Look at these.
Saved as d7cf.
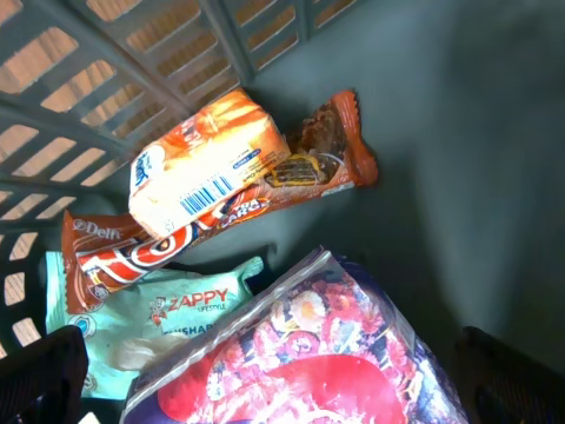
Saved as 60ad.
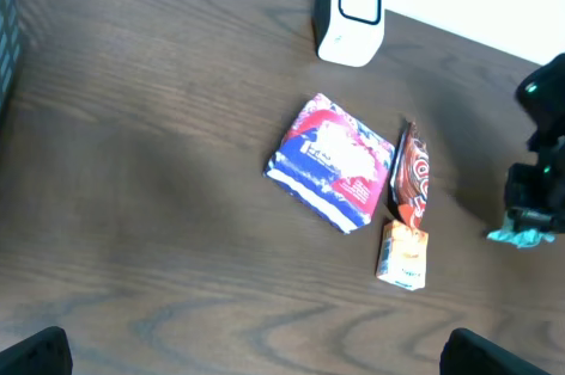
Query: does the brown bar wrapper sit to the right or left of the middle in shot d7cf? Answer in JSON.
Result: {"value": "left"}
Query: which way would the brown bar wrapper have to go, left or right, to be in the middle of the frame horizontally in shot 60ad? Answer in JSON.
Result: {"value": "left"}
